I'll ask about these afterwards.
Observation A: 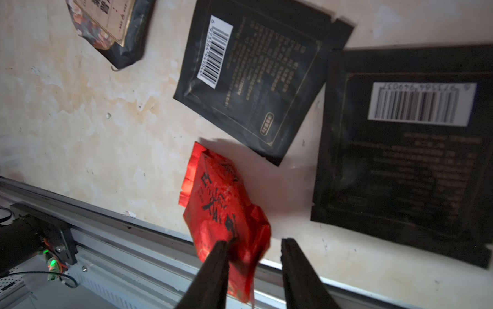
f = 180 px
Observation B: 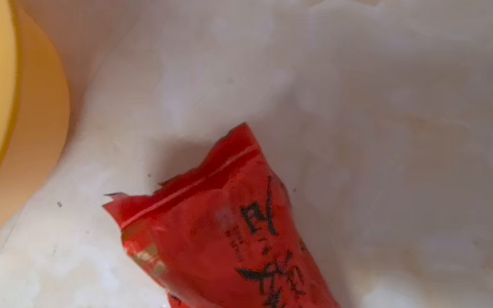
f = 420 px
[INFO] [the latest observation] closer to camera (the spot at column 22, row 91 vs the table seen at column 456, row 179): the spot at column 22, row 91
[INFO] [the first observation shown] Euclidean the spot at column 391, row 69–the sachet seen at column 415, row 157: 1.6 inches
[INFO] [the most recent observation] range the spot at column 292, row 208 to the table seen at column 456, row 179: 2.5 inches
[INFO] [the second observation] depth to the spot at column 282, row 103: 6.6 inches
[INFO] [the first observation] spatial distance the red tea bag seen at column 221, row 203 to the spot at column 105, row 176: 7.5 inches
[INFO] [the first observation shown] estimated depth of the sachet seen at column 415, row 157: 3.4 inches
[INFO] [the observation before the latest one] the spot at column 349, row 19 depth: 3.4 inches
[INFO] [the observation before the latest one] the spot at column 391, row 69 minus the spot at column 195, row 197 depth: -1.6 inches
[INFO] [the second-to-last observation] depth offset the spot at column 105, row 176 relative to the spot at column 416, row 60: 5.5 inches
